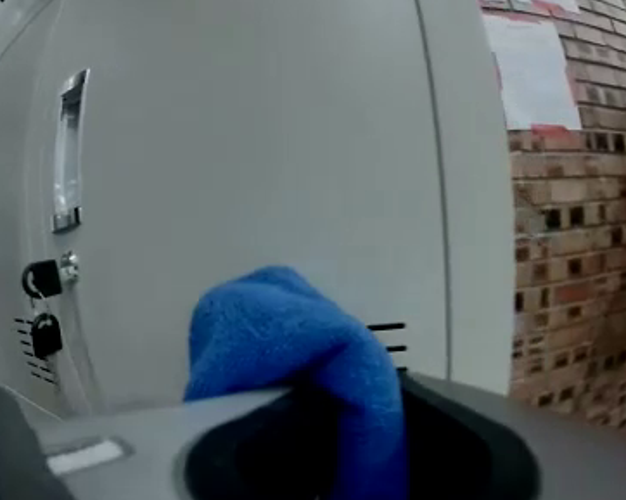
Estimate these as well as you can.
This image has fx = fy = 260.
- Work out whether point column 319, row 16 or point column 185, row 286 is the more distant one.
- point column 185, row 286
- What's the depth to point column 469, row 11, in mm?
- 84 mm
- Determine whether point column 344, row 38 is positioned at a distance of less than 80 mm from the camera. True or false?
- false
- Point column 564, row 284 vs point column 369, row 61: is the first one nearer the camera? True or false?
- false
